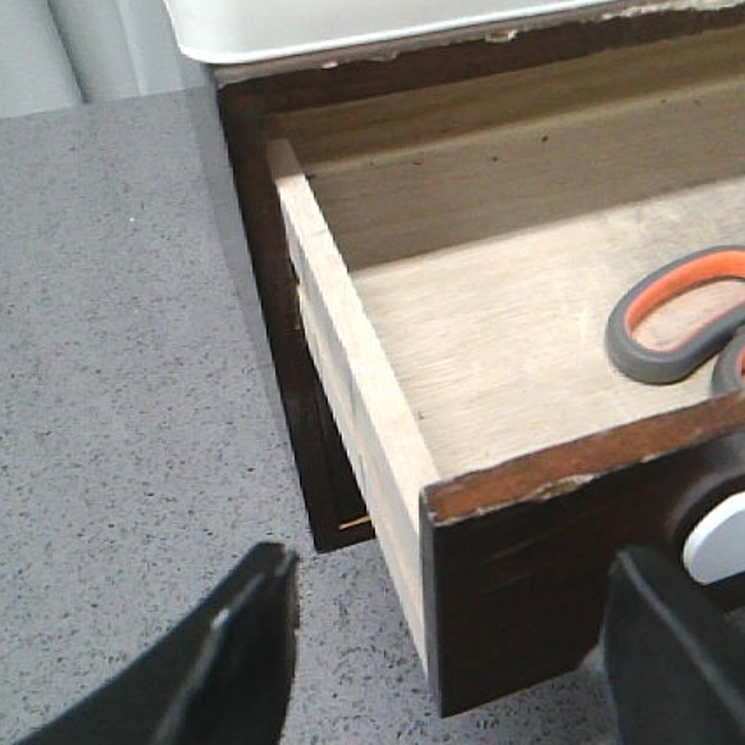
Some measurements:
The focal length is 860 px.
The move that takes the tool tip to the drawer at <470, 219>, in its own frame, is 10 millimeters to the right, 5 millimeters up and 237 millimeters forward.
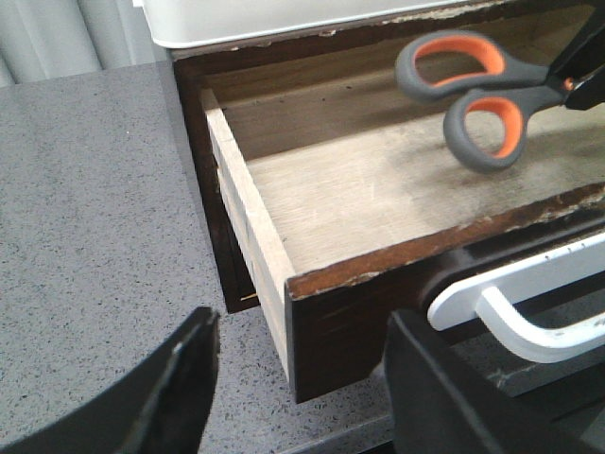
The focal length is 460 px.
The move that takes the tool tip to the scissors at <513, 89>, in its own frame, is 120 millimeters to the right, 42 millimeters up and 170 millimeters forward.
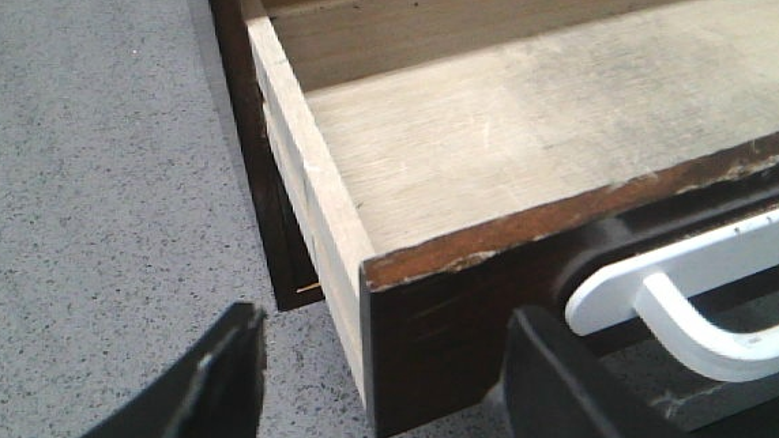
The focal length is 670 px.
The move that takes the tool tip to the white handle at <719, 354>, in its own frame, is 83 millimeters to the right, 32 millimeters down and 42 millimeters forward.
